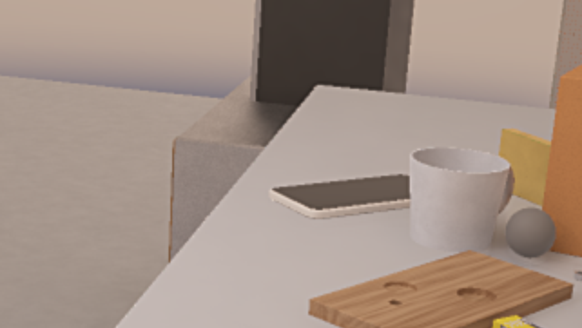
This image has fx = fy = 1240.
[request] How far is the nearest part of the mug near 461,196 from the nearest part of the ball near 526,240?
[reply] approximately 1 cm
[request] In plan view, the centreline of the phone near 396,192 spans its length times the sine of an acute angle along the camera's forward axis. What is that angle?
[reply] approximately 33°
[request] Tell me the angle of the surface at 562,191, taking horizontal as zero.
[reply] approximately 90°
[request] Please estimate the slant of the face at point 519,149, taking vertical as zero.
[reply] approximately 0°
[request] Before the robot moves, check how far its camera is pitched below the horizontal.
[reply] approximately 14°
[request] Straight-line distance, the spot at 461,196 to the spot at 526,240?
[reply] approximately 6 cm
